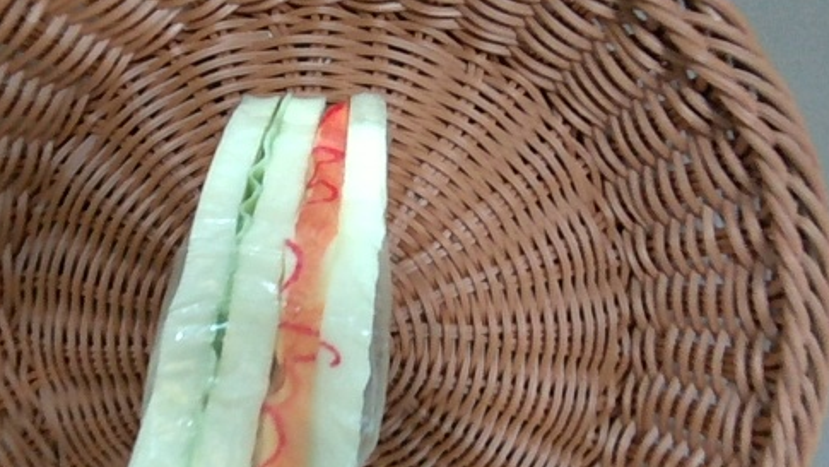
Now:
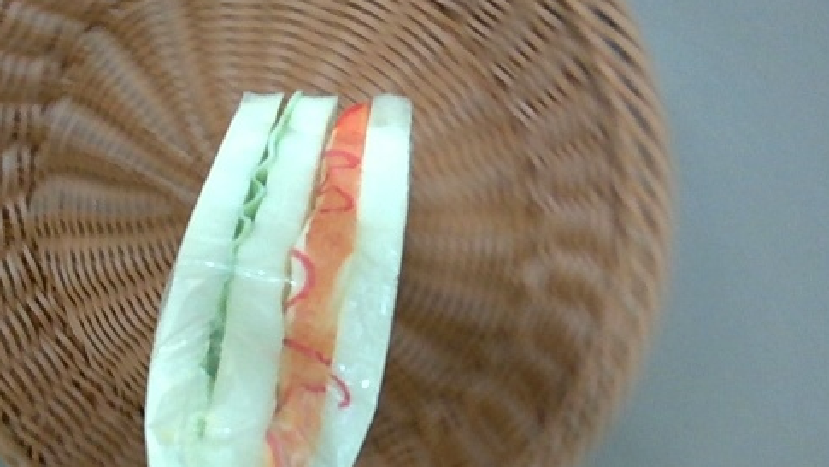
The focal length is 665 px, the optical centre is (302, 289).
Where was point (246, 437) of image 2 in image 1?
moved
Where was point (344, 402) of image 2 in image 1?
moved
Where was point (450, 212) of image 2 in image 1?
[533, 356]
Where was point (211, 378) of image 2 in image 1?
moved
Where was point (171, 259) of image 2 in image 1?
hidden
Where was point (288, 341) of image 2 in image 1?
moved
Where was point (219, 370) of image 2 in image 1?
moved
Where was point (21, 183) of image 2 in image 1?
[10, 233]
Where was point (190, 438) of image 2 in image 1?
moved
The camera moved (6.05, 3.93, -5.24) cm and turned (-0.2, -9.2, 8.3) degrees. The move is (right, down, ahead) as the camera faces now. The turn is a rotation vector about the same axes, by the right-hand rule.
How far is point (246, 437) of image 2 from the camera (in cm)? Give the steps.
Same point in image 1: it moved, so can't triangulate
Depth by eye ≈ 12.8 cm
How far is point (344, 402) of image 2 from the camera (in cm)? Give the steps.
Same point in image 1: it moved, so can't triangulate
Depth by eye ≈ 13.2 cm
